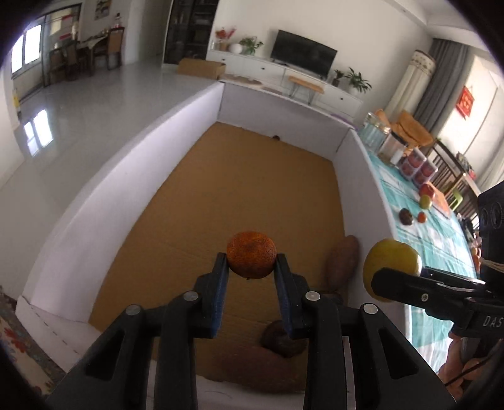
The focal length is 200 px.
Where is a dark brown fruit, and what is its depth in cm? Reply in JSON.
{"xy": [251, 252], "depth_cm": 10.3}
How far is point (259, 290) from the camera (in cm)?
19.7
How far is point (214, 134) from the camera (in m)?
0.360
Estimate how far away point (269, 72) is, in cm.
218.6
